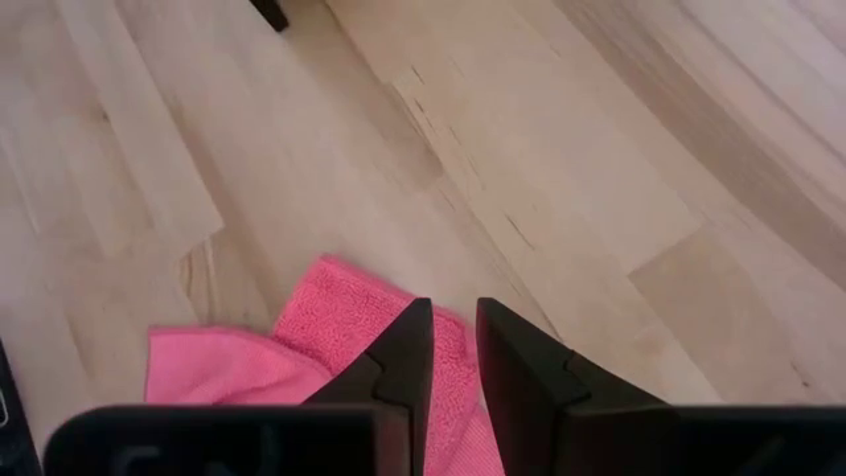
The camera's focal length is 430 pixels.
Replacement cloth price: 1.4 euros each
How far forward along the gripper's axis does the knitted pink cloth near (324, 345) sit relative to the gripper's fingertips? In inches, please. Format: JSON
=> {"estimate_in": 4.3}
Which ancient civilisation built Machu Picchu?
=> The Inca
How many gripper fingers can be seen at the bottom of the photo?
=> Two fingers
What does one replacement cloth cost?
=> One replacement cloth costs 1.4 euros.
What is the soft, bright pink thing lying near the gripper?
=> It is a pink cloth, perhaps a towel.
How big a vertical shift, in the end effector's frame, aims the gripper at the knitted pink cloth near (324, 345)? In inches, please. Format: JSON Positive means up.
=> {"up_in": -3.3}
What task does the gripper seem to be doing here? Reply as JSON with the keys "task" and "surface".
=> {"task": "handling a cloth", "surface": "wooden"}
